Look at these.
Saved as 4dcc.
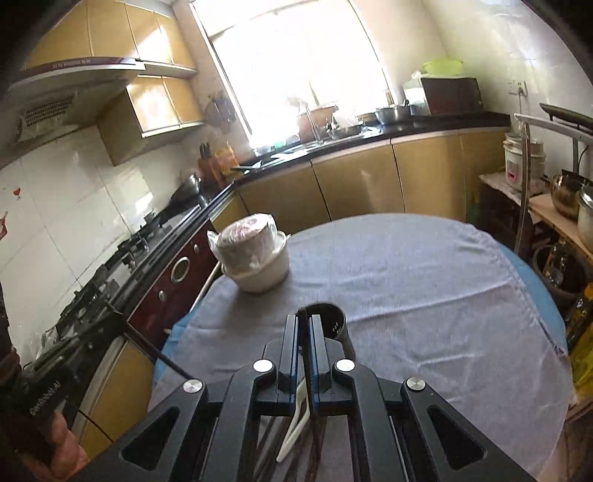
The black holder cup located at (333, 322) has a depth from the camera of 30.6 cm.
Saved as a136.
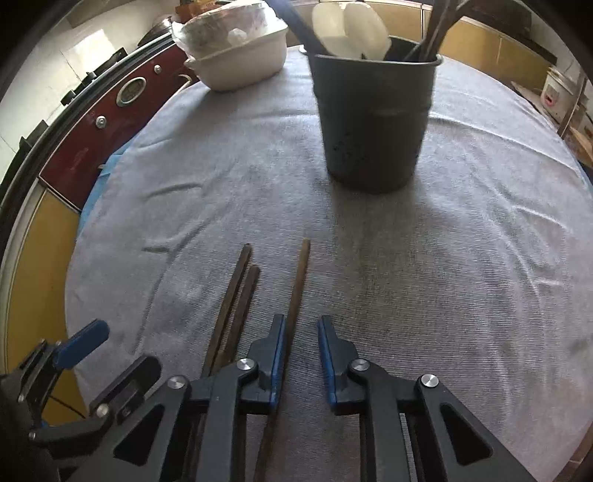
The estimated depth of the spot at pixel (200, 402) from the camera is 6.3 cm.
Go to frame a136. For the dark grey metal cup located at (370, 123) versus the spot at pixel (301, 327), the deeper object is the spot at pixel (301, 327).
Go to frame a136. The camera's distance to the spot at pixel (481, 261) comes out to 12.1 cm.
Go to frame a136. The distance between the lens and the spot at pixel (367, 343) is 12.0 cm.
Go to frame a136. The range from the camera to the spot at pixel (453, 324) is 11.2 cm.
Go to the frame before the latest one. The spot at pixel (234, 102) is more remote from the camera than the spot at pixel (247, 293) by 78.0 cm.
